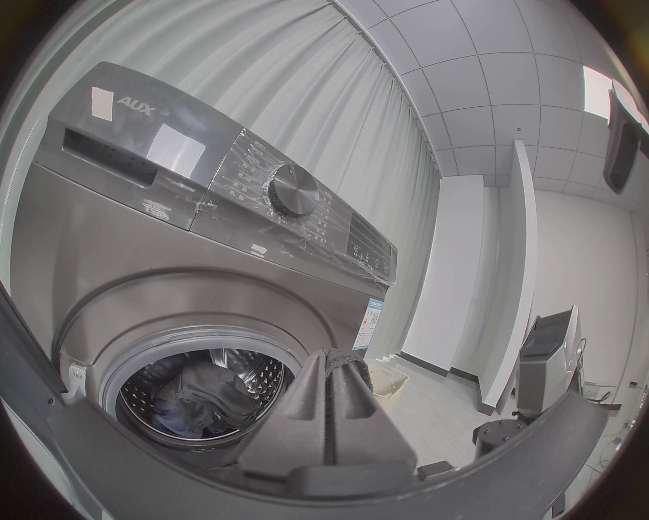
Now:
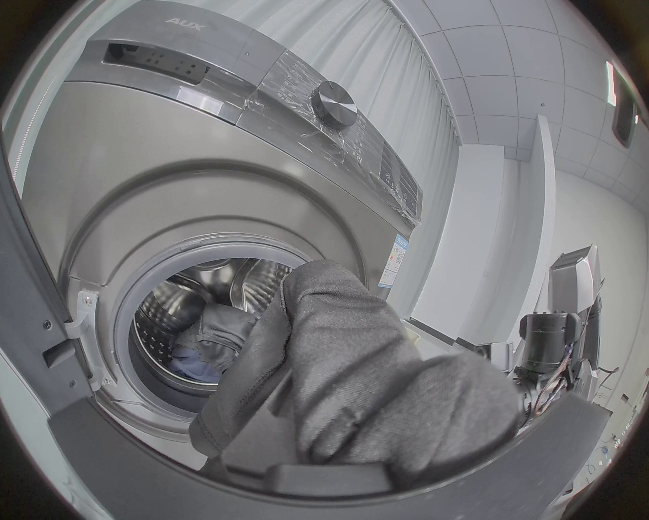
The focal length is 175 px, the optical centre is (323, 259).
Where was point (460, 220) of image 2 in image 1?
[444, 252]
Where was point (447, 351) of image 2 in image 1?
[441, 383]
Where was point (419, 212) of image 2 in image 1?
[393, 270]
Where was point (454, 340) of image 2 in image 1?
[448, 371]
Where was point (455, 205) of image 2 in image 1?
[439, 237]
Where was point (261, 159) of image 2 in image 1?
[218, 261]
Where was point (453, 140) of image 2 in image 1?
[433, 174]
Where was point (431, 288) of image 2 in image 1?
[421, 321]
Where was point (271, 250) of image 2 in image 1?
[237, 340]
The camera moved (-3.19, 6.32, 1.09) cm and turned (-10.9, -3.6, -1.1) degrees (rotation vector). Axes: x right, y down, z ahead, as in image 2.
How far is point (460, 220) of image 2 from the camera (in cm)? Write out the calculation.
Match in image 1: (444, 252)
Lens distortion: too large to triangulate
Depth ~ 201.8 cm
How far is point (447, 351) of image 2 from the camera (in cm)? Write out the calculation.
Match in image 1: (441, 383)
Lens distortion: too large to triangulate
Depth ~ 163.7 cm
